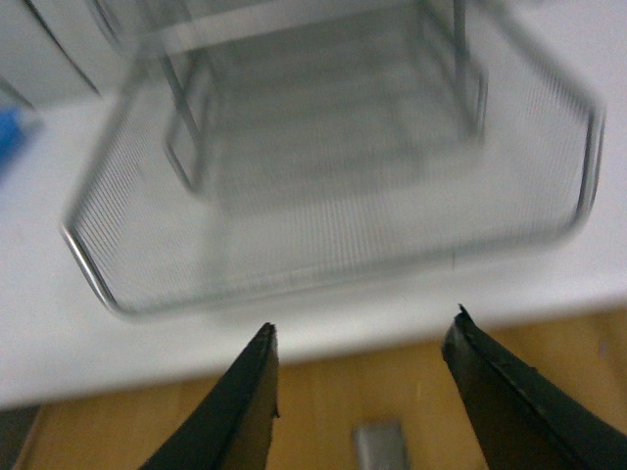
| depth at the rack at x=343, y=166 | 381 mm. |
